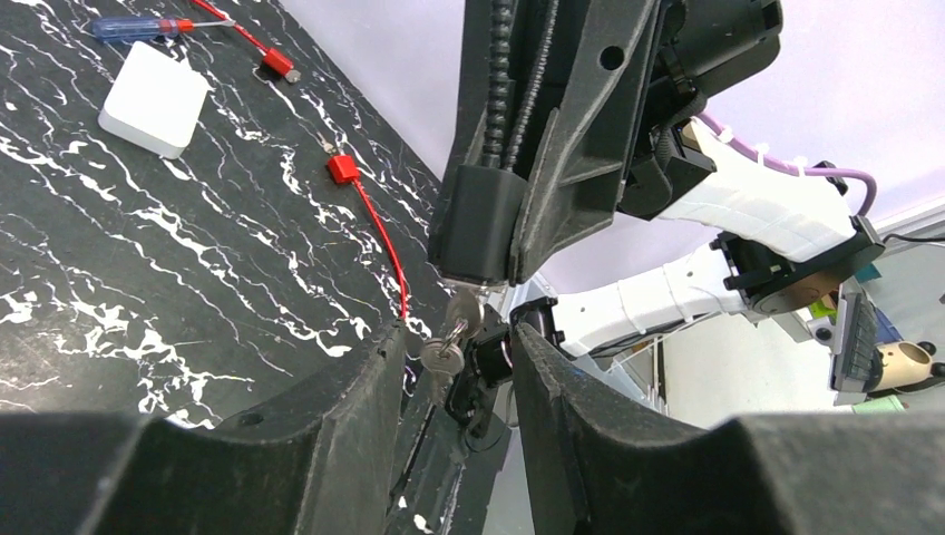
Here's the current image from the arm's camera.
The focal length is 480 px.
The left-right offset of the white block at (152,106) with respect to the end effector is 11.3 in left.
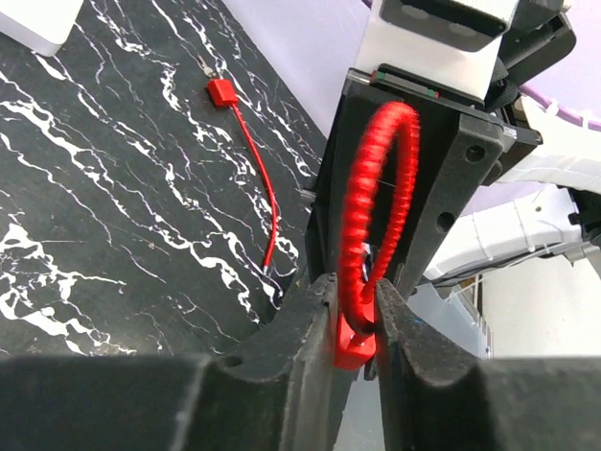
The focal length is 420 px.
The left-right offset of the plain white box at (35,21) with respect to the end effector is 11.3 in left.
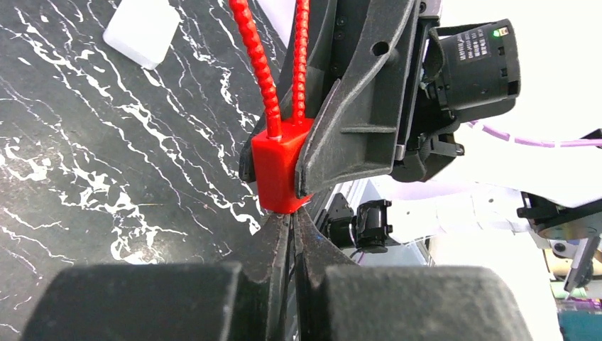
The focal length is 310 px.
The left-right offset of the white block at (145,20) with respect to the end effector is 7.7 in left.
